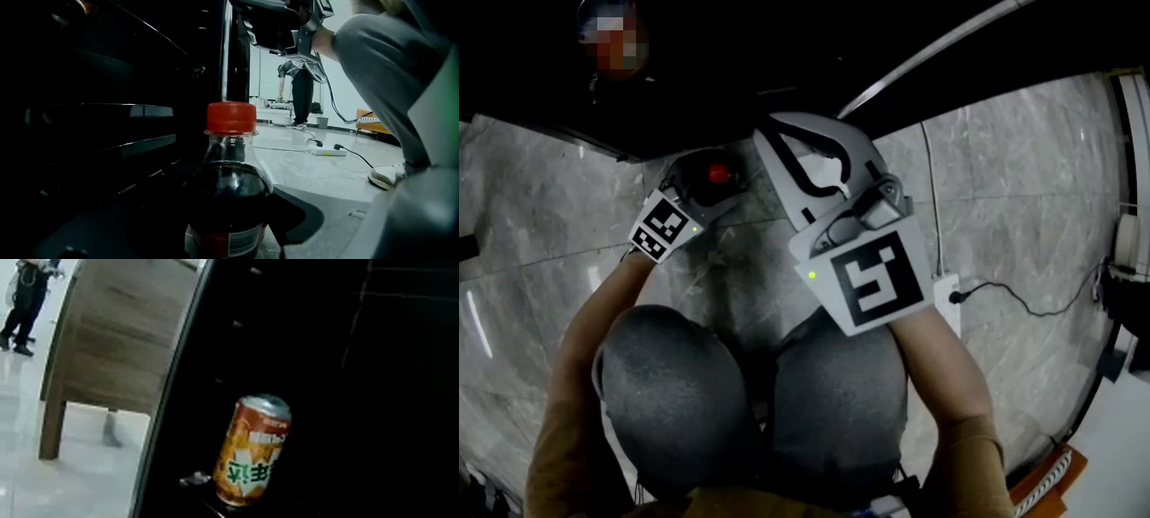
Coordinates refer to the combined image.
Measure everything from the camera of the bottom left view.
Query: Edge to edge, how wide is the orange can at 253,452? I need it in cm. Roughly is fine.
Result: 6 cm
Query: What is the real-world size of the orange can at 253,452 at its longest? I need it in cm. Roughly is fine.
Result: 13 cm
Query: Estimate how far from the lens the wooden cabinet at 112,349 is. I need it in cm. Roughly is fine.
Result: 78 cm
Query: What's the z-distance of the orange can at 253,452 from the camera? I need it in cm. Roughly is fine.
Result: 26 cm
